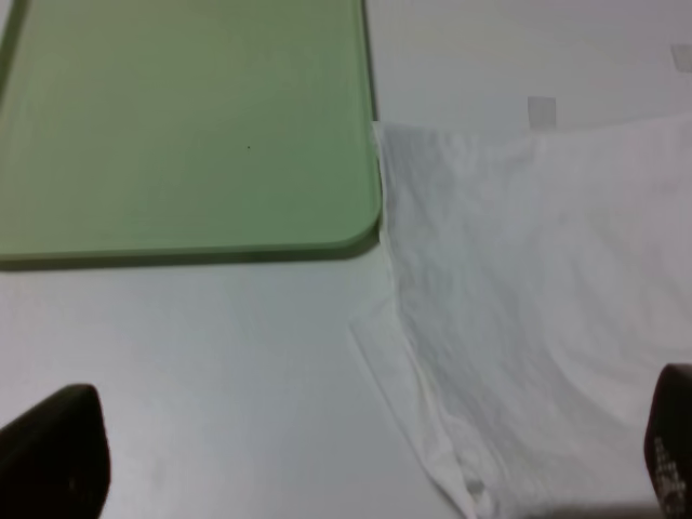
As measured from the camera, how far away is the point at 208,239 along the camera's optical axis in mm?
414

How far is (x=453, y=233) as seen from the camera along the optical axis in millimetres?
419

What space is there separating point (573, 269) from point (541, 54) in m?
0.193

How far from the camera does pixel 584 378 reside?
37.5cm

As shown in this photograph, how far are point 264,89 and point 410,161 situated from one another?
4.85 inches

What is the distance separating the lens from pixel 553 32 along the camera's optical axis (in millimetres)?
522

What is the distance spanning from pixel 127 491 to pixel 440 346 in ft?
0.606

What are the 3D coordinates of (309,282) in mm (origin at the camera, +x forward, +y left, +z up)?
(402, 22, -16)

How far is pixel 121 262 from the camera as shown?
0.406 metres

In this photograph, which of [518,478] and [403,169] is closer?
[518,478]

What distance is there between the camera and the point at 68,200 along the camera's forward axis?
0.427 meters

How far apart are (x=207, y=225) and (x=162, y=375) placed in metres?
0.101

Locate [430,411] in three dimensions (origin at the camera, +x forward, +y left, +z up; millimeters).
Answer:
(363, -47, -85)

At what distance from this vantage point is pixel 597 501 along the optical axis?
0.341 meters

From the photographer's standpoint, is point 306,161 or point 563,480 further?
point 306,161

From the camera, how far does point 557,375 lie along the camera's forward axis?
0.376 metres

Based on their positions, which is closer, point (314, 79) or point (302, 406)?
point (302, 406)

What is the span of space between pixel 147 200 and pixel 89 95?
10.6cm

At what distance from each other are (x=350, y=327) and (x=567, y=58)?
11.04 inches

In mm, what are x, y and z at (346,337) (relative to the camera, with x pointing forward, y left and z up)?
(384, 0, -48)

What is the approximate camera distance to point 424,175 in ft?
1.457
